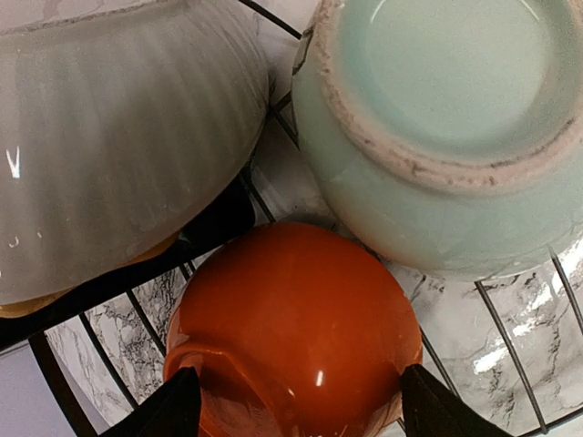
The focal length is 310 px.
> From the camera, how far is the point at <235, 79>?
8.7 centimeters
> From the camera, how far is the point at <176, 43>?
6.5 centimeters
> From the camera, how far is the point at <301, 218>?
14.7 centimeters
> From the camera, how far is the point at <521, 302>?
10.7 centimeters
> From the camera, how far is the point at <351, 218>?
7.8 centimeters
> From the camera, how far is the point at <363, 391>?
8.3 centimeters
